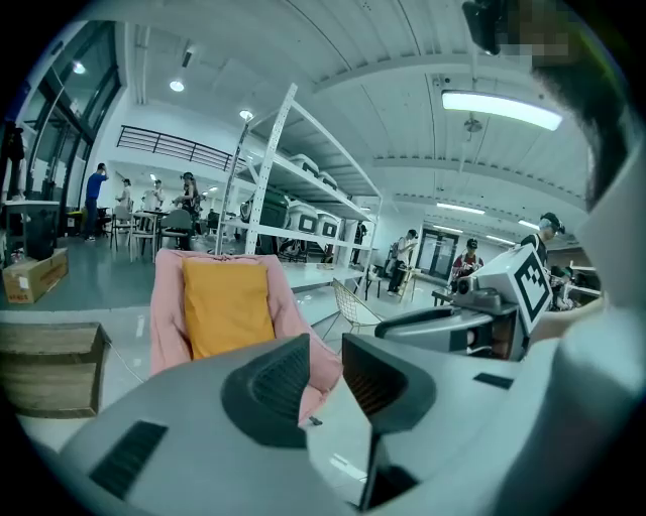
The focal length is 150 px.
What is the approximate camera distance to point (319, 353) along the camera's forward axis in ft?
1.79

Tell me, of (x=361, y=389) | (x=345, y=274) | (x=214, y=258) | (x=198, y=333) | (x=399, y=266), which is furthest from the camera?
(x=399, y=266)

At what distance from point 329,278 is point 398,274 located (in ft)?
8.69

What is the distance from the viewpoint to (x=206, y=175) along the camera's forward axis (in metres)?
4.05

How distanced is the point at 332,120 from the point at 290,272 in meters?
2.24

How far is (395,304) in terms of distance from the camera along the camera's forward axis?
113.37 inches

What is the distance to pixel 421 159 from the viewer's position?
2.21 meters

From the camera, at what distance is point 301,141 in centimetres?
113.8

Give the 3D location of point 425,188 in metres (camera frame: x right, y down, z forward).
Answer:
(2.696, -1.921, 3.348)

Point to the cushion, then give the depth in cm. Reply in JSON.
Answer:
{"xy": [227, 301], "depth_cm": 52.3}

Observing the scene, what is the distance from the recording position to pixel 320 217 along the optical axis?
1502 mm

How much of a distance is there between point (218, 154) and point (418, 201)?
6.92 metres

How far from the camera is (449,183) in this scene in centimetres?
267.6

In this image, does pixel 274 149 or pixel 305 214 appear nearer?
pixel 274 149

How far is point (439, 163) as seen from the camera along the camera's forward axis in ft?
6.71

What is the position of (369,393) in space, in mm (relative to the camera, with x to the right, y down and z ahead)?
(26, 73, 67)

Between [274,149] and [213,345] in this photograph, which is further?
[274,149]

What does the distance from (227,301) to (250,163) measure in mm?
861
